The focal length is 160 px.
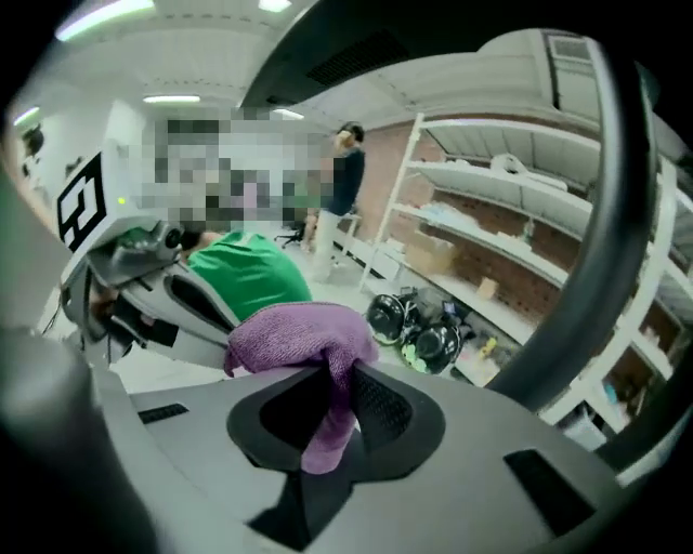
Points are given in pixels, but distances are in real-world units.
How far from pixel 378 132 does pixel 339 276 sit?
269.3cm

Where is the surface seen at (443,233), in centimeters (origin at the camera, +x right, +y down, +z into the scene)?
(110.0, -50.2, 161.8)

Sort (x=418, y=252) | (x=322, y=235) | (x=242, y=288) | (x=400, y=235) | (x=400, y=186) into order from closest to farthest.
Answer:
(x=242, y=288) < (x=418, y=252) < (x=400, y=186) < (x=322, y=235) < (x=400, y=235)

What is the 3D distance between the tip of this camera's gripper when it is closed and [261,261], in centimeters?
44.5

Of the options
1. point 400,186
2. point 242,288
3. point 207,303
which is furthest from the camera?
point 400,186

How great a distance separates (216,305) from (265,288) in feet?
1.20

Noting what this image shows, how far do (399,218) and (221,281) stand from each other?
7.203 feet

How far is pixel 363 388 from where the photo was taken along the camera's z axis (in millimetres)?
87

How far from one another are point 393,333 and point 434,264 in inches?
22.15

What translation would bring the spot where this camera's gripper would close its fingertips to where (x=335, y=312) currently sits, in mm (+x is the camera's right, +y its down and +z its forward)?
(1, -29, 9)

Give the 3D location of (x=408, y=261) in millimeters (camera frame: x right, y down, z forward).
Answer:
(492, -130, 1192)

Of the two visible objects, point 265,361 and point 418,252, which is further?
point 418,252

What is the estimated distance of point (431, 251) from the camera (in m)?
1.02

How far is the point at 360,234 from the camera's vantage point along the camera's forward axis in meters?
2.79

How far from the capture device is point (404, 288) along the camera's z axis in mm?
1281

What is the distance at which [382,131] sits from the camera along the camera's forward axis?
2257 mm

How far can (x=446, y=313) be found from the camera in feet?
3.08

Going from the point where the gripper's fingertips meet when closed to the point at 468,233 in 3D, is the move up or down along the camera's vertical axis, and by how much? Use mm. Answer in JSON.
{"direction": "up", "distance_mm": 353}

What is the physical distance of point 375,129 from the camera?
239.6 cm

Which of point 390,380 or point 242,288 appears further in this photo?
point 242,288

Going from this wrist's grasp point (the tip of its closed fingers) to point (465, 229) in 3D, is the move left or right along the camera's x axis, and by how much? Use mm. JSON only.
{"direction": "right", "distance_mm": 812}

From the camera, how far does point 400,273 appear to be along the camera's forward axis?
2056mm

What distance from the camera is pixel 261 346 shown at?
0.10 m

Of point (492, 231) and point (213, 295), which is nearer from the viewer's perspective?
point (213, 295)

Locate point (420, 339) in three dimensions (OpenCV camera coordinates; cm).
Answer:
(49.5, 39.3, 96.7)

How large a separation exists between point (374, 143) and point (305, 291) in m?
3.15

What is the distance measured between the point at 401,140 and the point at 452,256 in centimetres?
211.9
